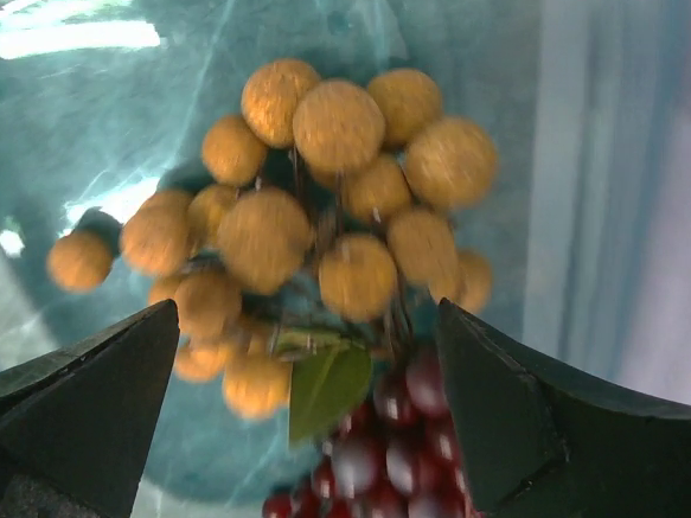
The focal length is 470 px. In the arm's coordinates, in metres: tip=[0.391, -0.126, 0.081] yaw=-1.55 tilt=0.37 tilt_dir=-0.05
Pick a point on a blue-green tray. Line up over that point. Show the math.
Blue-green tray: pixel (63, 127)
Spot straight below the gripper: (306, 230)
Gap right in the image ≈ -0.092 m
Gap up in the image ≈ 0.046 m
Image right, in the arm's axes = (cos(yaw), sin(yaw)) = (cos(-1.55), sin(-1.55)) = (0.021, -1.000)
Image up, in the arm's axes = (-sin(yaw), cos(yaw)) = (1.000, 0.021)
Move = gap right × image right + gap up × image up = -0.092 × (0.021, -1.000) + 0.046 × (1.000, 0.021) = (0.044, 0.093) m
New position = tip + move = (0.391, -0.126) + (0.044, 0.093) = (0.435, -0.033) m
Distance to move = √(0.044² + 0.093²) = 0.103 m
Lined up already (within 0.02 m)? 0.103 ≥ 0.02, so no
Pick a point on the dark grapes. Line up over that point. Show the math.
Dark grapes: pixel (395, 477)
Spot straight below the gripper: (306, 230)
Gap right in the image ≈ 0.033 m
Gap up in the image ≈ -0.072 m
Image right, in the arm's axes = (cos(yaw), sin(yaw)) = (cos(-1.55), sin(-1.55)) = (0.021, -1.000)
Image up, in the arm's axes = (-sin(yaw), cos(yaw)) = (1.000, 0.021)
Move = gap right × image right + gap up × image up = 0.033 × (0.021, -1.000) + (-0.072) × (1.000, 0.021) = (-0.071, -0.035) m
New position = tip + move = (0.391, -0.126) + (-0.071, -0.035) = (0.320, -0.161) m
Distance to move = √((-0.071)² + (-0.035)²) = 0.079 m
Lined up already (within 0.02 m)? 0.079 ≥ 0.02, so no
